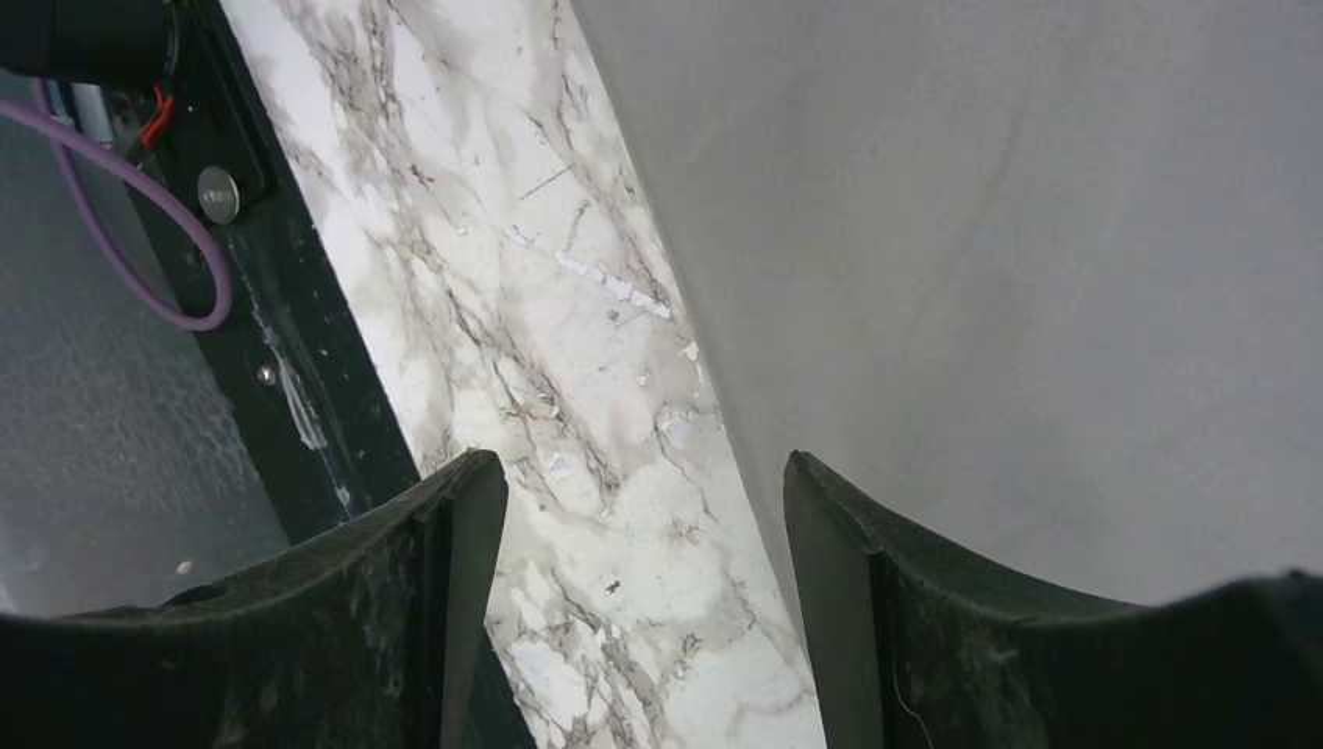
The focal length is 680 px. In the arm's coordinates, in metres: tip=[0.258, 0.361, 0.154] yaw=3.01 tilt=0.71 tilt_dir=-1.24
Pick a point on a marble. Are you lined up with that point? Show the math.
Marble: pixel (439, 105)
Spot straight below the gripper: (766, 351)
Offset right in the picture ≈ -0.157 m
Offset up in the picture ≈ 0.100 m
Picture right, in the arm's axes = (cos(yaw), sin(yaw)) = (cos(3.01), sin(3.01)) = (-0.991, 0.131)
Picture up, in the arm's axes = (-sin(yaw), cos(yaw)) = (-0.131, -0.991)
Move = offset right × picture right + offset up × picture up = -0.157 × (-0.991, 0.131) + 0.100 × (-0.131, -0.991) = (0.142, -0.120) m
New position = tip + move = (0.258, 0.361) + (0.142, -0.120) = (0.400, 0.241) m
Distance to move = √(0.142² + (-0.120)²) = 0.186 m
Lined up (within 0.02 m)? 0.186 ≥ 0.02, so no
